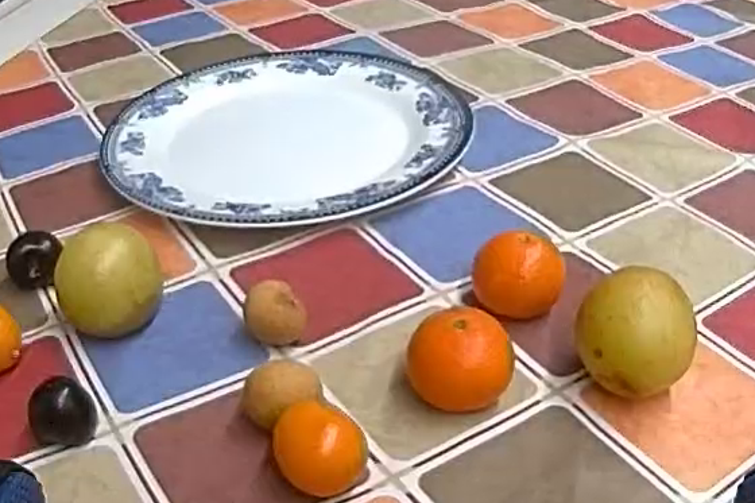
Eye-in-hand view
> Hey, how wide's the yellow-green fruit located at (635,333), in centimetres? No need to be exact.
Close to 5 cm.
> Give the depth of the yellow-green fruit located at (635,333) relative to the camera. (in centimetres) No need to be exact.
Looks like 29 cm.
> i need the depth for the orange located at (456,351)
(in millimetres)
It's about 299 mm away.
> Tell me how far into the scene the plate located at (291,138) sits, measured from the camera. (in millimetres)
497 mm from the camera.
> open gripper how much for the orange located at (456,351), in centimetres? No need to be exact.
Looks like 4 cm.
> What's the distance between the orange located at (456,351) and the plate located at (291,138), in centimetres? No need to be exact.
24 cm
